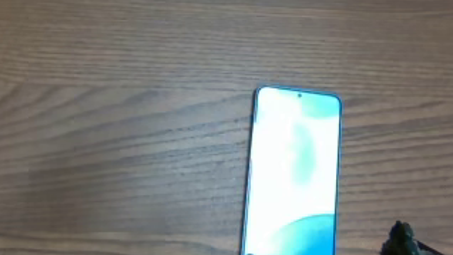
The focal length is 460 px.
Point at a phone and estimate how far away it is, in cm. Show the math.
Location: (297, 128)
Edges: (248, 182), (336, 189)
Size in the image = sqrt((336 - 248)^2 + (189 - 182)^2) = 88 px
True size: about 7.4 cm
Depth = focal length * true size / size in the image = 460 * 7.4 / 88 = 38.7 cm
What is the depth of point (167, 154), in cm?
38.9
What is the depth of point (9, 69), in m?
0.397
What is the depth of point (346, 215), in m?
0.388
